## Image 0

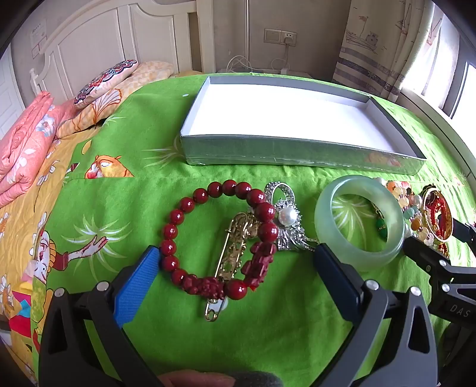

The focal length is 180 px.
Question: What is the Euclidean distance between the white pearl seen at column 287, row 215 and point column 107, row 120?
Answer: Around 305 millimetres.

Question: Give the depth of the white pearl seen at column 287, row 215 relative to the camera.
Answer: 108 millimetres or so.

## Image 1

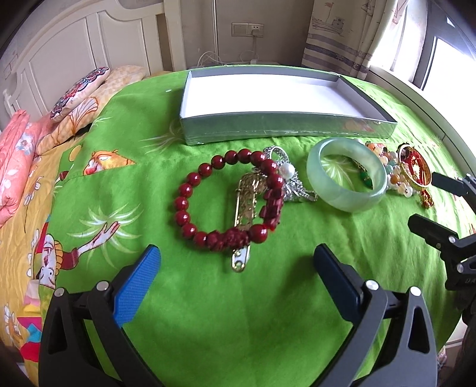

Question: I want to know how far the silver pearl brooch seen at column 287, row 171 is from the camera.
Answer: Somewhere near 127 millimetres.

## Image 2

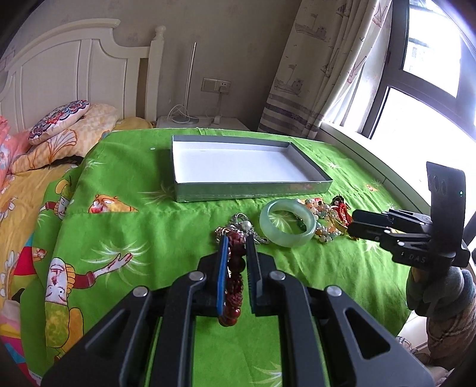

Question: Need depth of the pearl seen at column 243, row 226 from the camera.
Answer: Roughly 217 millimetres.

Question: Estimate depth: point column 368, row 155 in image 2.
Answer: The depth is 538 millimetres.

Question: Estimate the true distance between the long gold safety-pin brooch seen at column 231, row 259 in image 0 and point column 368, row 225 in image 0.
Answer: That's roughly 115 millimetres.

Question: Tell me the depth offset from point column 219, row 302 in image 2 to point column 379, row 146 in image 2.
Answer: Depth difference is 701 millimetres.

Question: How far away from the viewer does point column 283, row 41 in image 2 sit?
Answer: Point column 283, row 41 in image 2 sits about 851 millimetres away.

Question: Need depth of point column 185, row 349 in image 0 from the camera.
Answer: It's roughly 76 millimetres from the lens.

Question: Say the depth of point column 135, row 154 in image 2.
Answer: It's 312 millimetres away.

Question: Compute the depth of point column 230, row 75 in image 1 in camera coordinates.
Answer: Roughly 256 millimetres from the viewpoint.

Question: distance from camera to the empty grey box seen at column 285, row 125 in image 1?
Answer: About 166 millimetres from the camera.

